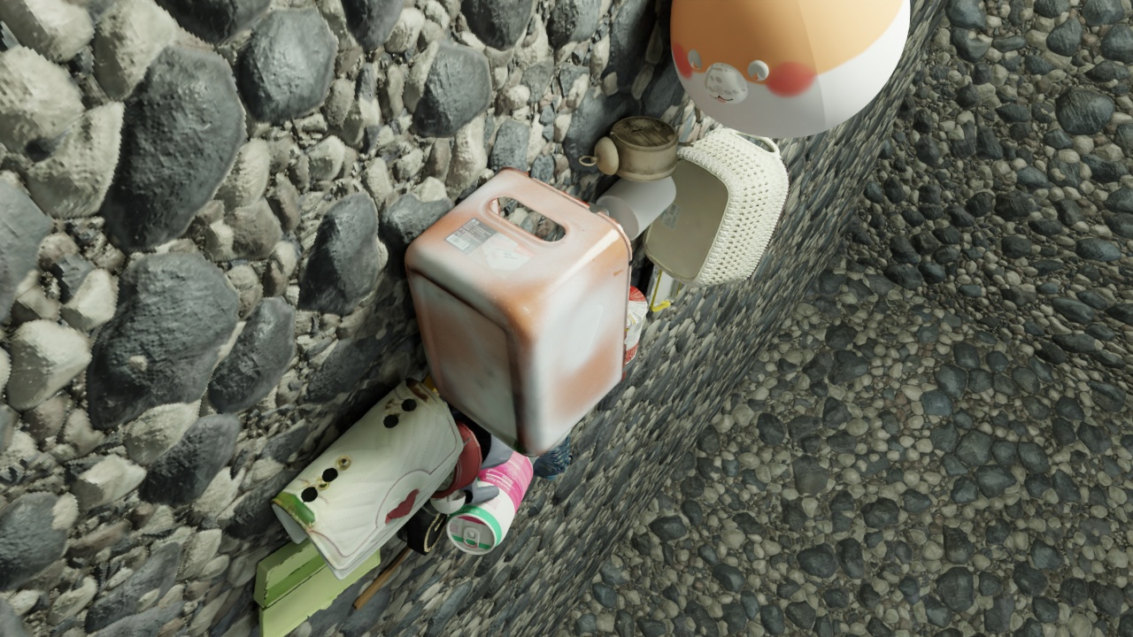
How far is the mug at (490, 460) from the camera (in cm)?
109.6
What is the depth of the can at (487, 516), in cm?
119.6
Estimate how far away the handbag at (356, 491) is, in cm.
88.5
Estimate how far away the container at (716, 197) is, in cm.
128.3
